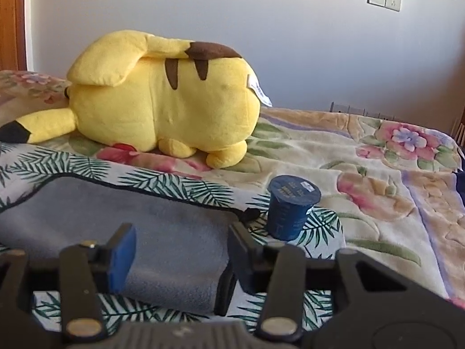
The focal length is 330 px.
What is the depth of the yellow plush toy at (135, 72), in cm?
64.8
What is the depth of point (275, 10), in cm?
140.7
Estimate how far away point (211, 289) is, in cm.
29.9
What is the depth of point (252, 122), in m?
0.60
